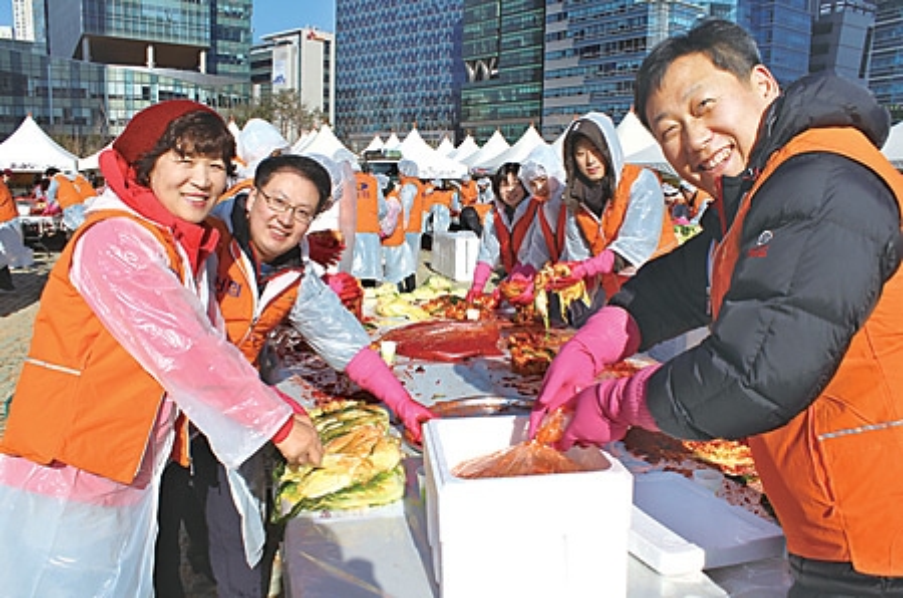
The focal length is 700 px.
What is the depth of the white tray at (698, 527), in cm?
156.6
